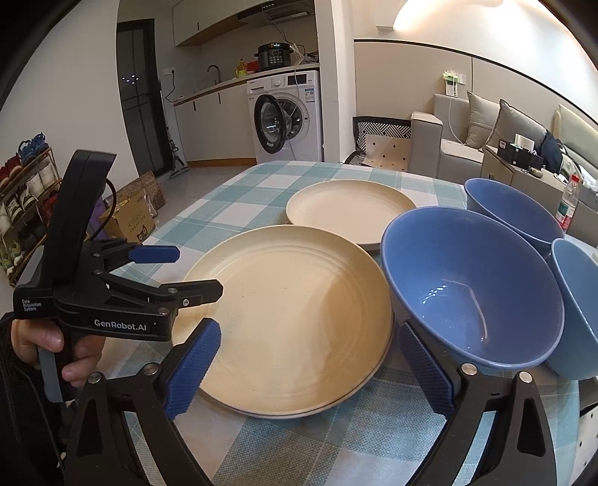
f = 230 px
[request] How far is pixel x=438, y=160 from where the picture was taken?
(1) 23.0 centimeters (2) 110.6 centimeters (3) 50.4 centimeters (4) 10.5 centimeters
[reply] (2) 110.6 centimeters
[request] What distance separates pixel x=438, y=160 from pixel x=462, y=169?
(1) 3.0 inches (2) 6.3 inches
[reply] (2) 6.3 inches
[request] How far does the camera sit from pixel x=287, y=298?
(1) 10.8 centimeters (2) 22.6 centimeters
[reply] (2) 22.6 centimeters
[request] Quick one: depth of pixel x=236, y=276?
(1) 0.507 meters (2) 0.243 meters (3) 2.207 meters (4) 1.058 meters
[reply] (2) 0.243 meters
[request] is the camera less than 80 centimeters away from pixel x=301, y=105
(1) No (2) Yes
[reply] (1) No
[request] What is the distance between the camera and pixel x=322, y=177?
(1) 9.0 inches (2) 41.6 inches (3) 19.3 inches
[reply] (3) 19.3 inches
